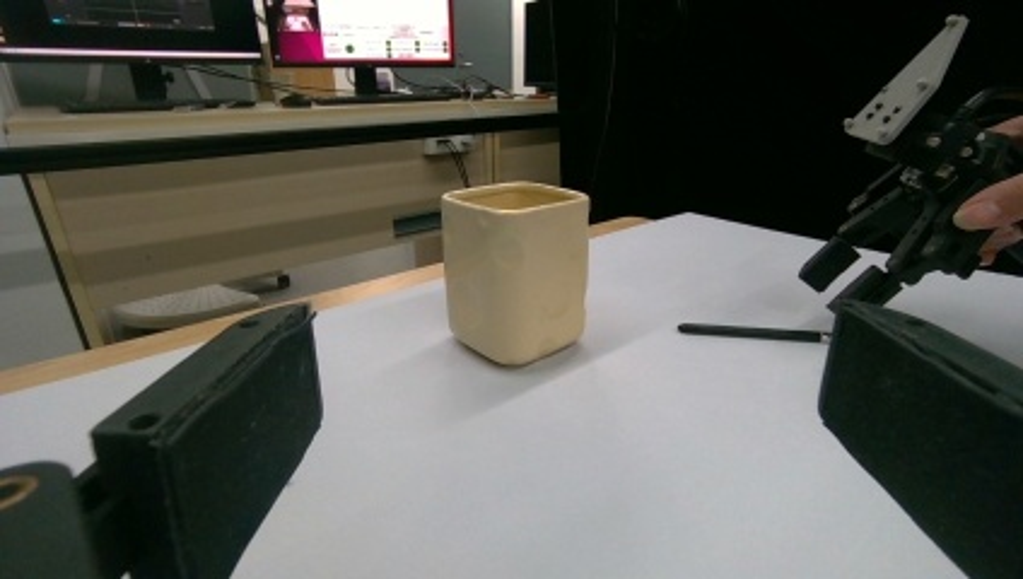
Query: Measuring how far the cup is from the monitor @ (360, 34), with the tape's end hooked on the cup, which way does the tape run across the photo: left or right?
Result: Left
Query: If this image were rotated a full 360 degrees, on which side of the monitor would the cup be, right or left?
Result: Right
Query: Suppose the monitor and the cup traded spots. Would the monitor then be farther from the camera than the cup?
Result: No
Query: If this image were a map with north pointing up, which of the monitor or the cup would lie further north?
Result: The monitor
